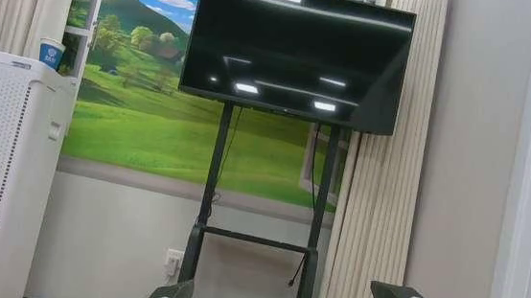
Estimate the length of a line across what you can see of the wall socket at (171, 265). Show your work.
Physical size ≈ 13.3 cm
Edges: (169, 278), (175, 250)
Size in the image = √((175 - 169)² + (278 - 250)²) = 29 px
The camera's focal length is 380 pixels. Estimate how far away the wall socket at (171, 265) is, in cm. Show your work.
Distance = focal length × physical size / size in the image = 380 × 13.3 / 29 = 174.3 cm
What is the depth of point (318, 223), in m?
1.689
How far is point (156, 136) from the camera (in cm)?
181.2
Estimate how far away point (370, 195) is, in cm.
171.0
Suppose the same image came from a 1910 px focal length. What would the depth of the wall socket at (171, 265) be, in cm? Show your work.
Distance = focal length × physical size / size in the image = 1910 × 13.3 / 29 = 876.0 cm
